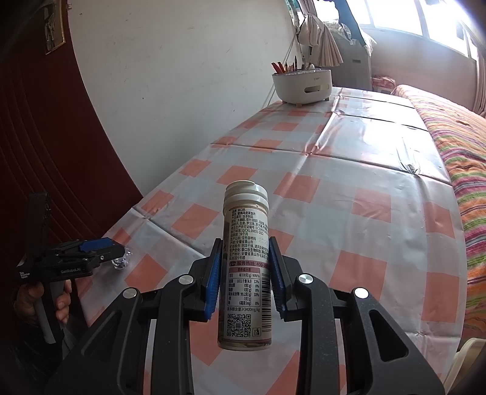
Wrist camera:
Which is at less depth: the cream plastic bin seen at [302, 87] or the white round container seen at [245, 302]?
the white round container
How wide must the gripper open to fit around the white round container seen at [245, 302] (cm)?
2.6cm
